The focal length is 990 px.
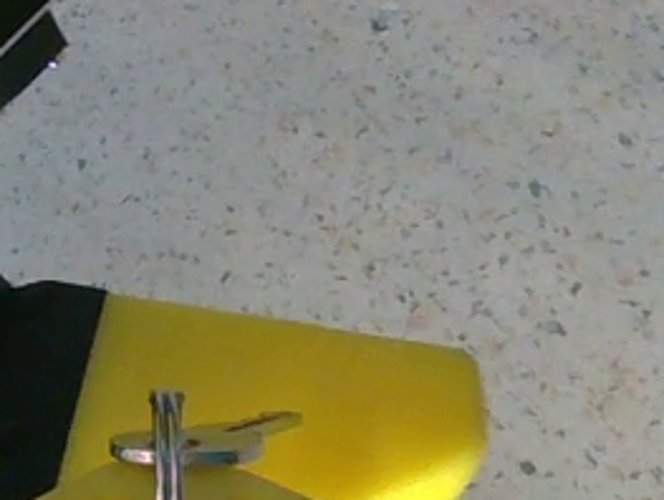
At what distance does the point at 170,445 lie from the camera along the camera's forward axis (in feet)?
0.279

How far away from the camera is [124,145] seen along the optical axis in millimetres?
340

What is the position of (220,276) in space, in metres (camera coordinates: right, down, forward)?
(-0.036, 0.008, 0.317)

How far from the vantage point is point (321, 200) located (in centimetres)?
30.9

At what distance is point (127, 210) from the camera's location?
0.335 m

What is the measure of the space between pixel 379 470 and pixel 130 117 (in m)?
0.244

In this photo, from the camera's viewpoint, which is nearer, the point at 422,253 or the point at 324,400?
the point at 324,400

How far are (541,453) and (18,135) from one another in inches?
8.36

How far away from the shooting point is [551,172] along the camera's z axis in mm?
286

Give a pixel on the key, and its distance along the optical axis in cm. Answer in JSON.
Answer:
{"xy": [170, 476], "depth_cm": 8.3}

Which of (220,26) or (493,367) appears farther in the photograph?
(220,26)

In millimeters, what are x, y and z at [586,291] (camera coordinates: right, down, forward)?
(66, 10, 277)

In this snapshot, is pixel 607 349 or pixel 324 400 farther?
pixel 607 349

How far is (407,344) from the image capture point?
5.25 inches

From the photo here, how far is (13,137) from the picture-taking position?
35.9cm

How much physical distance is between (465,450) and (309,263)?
188mm

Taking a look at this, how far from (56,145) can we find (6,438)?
0.227 m

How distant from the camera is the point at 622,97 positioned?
284 millimetres
